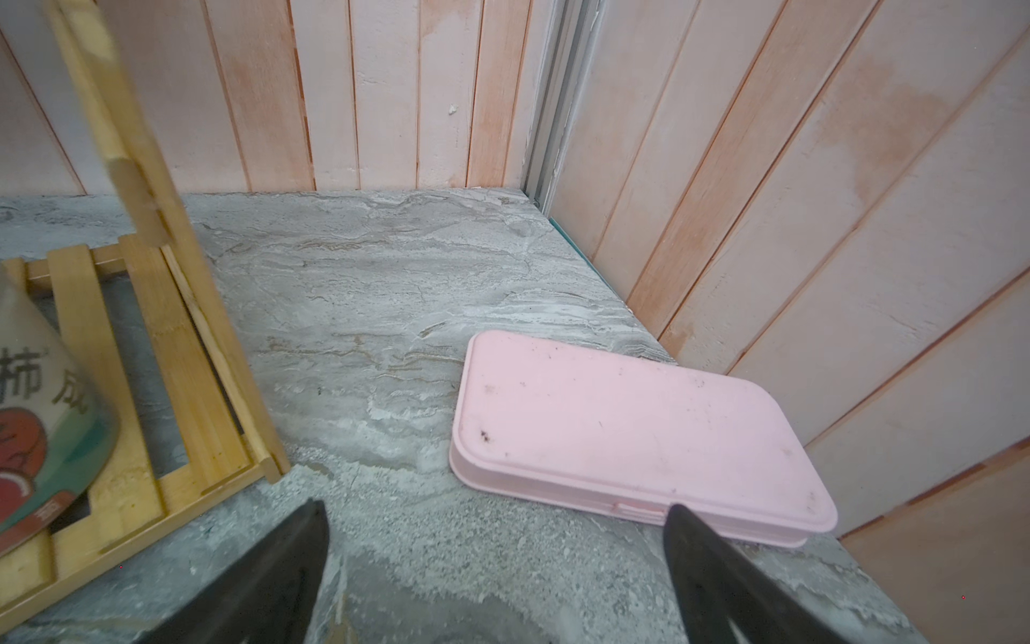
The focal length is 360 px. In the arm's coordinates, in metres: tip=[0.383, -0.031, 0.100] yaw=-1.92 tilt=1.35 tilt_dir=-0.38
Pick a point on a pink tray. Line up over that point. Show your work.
Pink tray: pixel (602, 432)
Spot straight below the gripper: (467, 624)
Offset right in the picture: about 0.067 m
Offset up in the picture: about 0.074 m
Picture right, in the arm's axes = (cos(yaw), sin(yaw)) = (cos(-1.92), sin(-1.92)) = (-0.342, -0.940)
Picture up, in the arm's axes = (-sin(yaw), cos(yaw)) = (0.940, -0.342)
Move = offset right * picture right + offset up * picture up = 0.067 * (-0.342, -0.940) + 0.074 * (0.940, -0.342) = (0.047, -0.088) m
Target = tip + move = (0.383, -0.031) + (0.047, -0.088) = (0.430, -0.119) m
Distance to move = sqrt(0.047^2 + (-0.088)^2) = 0.100 m
Lined up before moving (within 0.02 m)? 0.100 >= 0.02, so no
